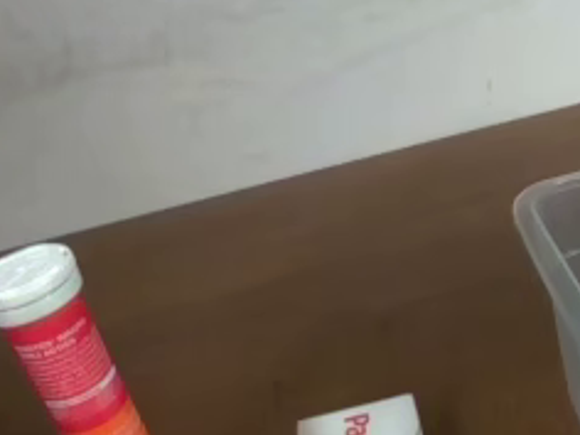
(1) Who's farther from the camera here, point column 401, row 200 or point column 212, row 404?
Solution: point column 401, row 200
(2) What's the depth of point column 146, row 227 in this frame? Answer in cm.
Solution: 62.3
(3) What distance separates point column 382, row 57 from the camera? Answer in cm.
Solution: 60.0
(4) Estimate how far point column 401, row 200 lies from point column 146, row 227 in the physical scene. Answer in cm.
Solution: 19.9
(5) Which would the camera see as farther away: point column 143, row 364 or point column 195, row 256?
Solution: point column 195, row 256
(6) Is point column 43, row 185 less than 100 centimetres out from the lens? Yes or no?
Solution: Yes.
